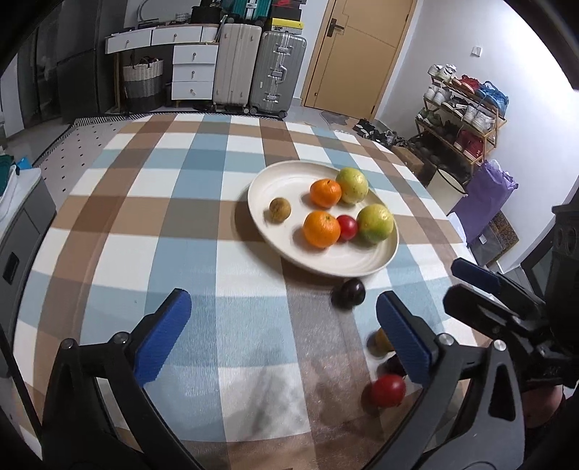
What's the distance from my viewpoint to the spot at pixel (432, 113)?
The depth is 130.8 centimetres.

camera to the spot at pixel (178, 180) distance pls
It's 27.9 centimetres away.

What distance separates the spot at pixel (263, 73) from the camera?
Somewhere near 140.0 centimetres.

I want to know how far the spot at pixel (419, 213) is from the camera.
The camera is 37.0 centimetres from the spot at pixel (419, 213).

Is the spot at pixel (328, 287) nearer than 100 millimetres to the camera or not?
no

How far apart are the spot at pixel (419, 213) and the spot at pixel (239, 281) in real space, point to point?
I'd say 35.4 centimetres.

